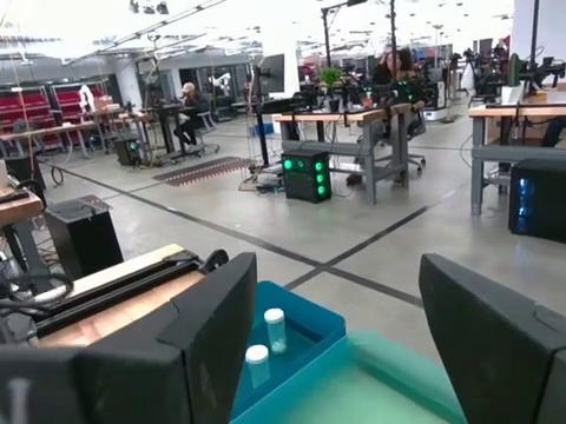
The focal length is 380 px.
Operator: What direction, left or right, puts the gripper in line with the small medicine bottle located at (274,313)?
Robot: Left.
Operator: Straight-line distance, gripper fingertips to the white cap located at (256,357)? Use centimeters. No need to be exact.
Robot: 38 cm.
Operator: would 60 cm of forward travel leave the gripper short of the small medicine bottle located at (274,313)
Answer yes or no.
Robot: No.
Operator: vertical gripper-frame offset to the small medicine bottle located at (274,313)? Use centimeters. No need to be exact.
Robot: Down 27 cm.
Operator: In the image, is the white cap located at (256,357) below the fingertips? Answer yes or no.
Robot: Yes.
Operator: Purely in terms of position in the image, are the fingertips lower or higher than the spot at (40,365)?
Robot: Higher.
